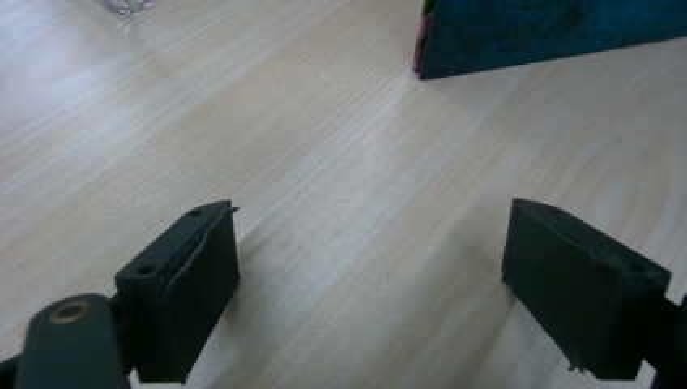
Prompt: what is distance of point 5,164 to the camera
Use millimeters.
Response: 128 millimeters

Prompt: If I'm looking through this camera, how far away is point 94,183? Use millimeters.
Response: 126 millimeters

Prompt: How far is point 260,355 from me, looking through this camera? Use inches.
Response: 4.0 inches

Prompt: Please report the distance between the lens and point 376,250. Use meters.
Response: 0.116 meters

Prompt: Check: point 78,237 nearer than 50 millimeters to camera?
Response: No

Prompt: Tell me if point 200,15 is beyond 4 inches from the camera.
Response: Yes

